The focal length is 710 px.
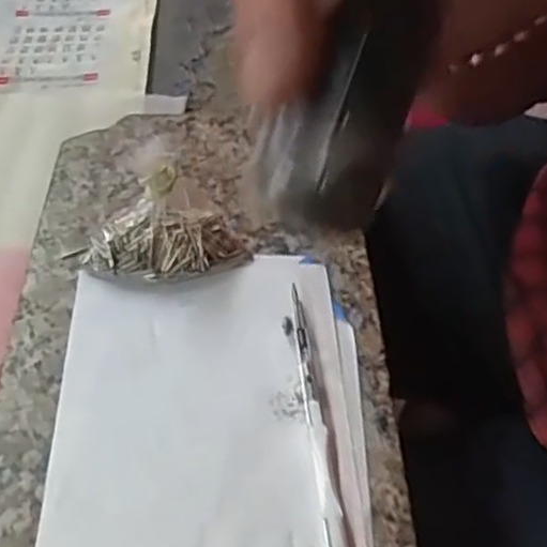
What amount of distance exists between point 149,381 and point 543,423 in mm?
258

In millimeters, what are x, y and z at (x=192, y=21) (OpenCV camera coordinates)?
(-51, -157, 431)

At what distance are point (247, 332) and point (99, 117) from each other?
18.0 cm

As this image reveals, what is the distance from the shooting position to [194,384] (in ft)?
0.791

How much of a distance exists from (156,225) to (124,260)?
0.058ft

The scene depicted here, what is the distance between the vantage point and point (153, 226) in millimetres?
259

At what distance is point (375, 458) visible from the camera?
0.764ft

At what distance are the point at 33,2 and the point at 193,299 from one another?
0.286 m

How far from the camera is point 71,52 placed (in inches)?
15.91

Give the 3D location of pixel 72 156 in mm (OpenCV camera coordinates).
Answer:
(-91, -52, 308)

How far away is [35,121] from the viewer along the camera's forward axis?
1.200 feet

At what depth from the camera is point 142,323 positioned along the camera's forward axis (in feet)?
0.834

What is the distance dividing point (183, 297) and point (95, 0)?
0.274m

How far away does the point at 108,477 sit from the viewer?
0.216m

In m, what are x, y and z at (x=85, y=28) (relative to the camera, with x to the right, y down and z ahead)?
(-0.117, -0.153, 0.421)

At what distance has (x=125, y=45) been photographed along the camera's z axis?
0.407 meters

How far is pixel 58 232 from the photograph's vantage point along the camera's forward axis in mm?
280

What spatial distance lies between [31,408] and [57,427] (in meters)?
0.015
